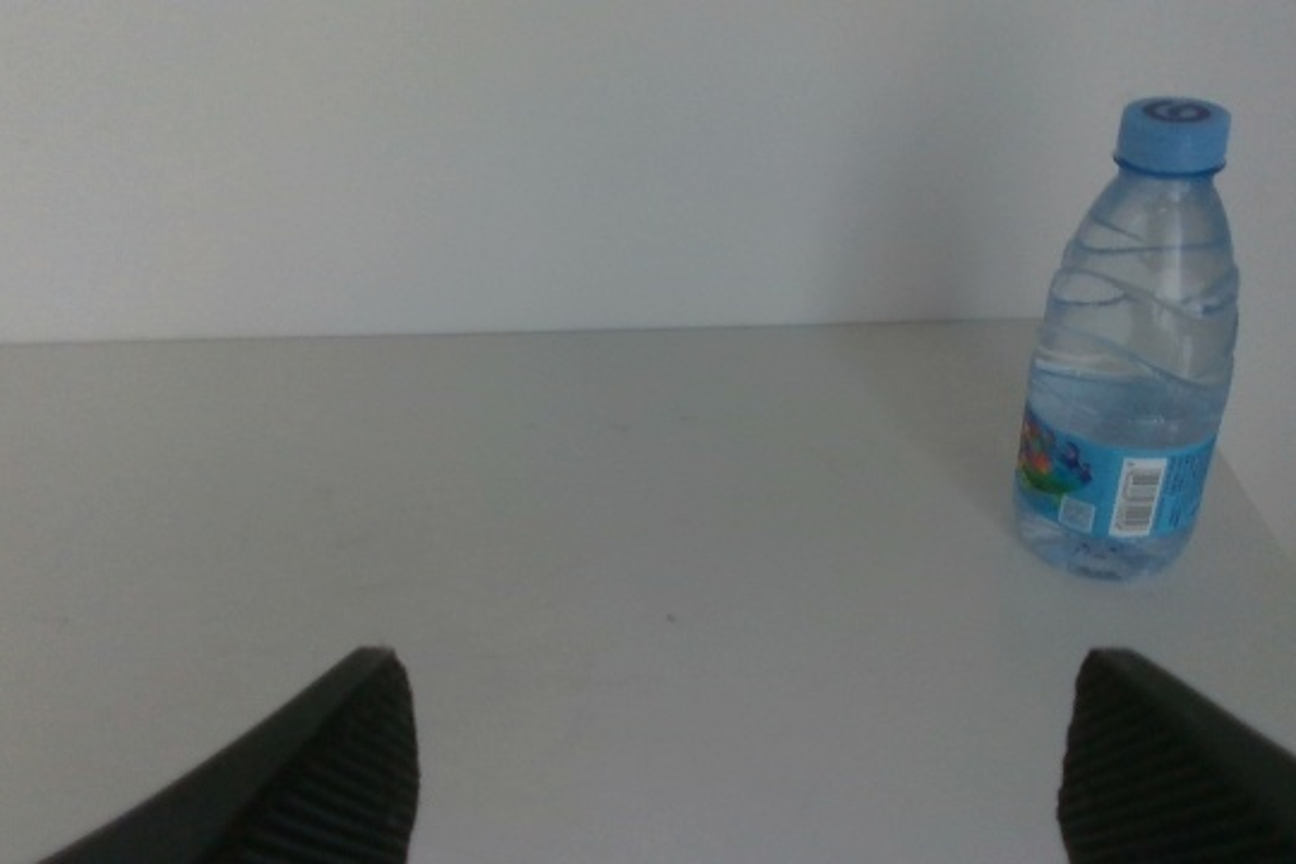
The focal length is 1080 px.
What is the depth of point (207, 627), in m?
0.401
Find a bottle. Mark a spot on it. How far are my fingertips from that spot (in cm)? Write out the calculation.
Where the fingertips would meet: at (746, 718), depth ≈ 11.9 cm
Bottle: at (1131, 361), depth ≈ 35.5 cm
Ahead = object depth - fingertip depth = 35.5 - 11.9 = 23.6 cm
Right of the fingertips ≈ 13.8 cm
Down from the fingertips ≈ -5.4 cm
Distance = √(ahead² + right² + down²) = √(23.6² + 13.8² + (-5.4)²) = 27.9 cm
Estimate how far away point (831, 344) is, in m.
0.564
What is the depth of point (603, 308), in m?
0.574
